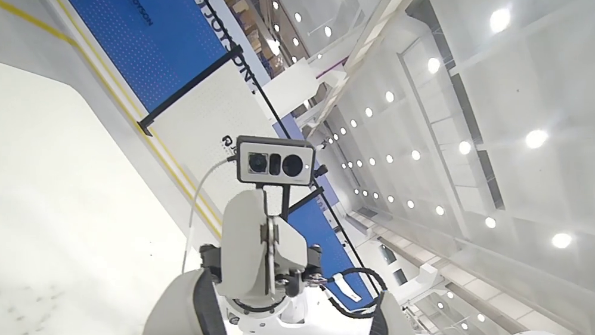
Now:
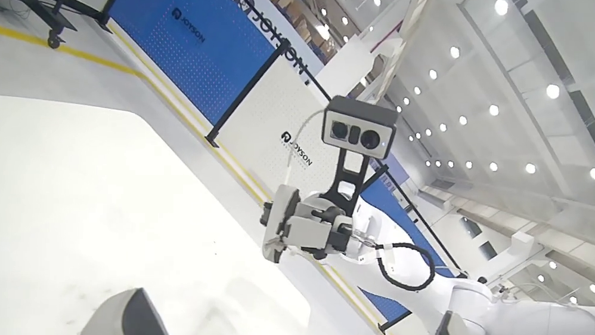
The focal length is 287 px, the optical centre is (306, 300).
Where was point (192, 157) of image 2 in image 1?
[119, 140]
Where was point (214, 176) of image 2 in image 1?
[143, 165]
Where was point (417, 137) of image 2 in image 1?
[349, 165]
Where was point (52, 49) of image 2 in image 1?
out of view
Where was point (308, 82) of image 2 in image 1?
[255, 91]
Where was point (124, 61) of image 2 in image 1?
[56, 23]
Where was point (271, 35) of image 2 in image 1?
[222, 35]
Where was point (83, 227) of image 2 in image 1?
[3, 210]
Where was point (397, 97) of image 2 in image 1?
[335, 125]
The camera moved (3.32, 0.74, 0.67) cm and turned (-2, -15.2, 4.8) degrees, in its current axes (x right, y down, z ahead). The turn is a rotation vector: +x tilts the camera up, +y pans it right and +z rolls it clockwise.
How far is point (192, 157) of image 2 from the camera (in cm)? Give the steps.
Match in image 1: (119, 140)
Lens distortion: too large to triangulate
Depth by eye ≈ 240.9 cm
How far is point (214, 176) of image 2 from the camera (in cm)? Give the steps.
Match in image 1: (143, 165)
Lens distortion: small
Without the rotation = (143, 165) rotated by (2, 15.2, -4.8) degrees = (221, 178)
Shift in x = 221 − 214 = 7 px, too small to triangulate
Depth by eye ≈ 255.1 cm
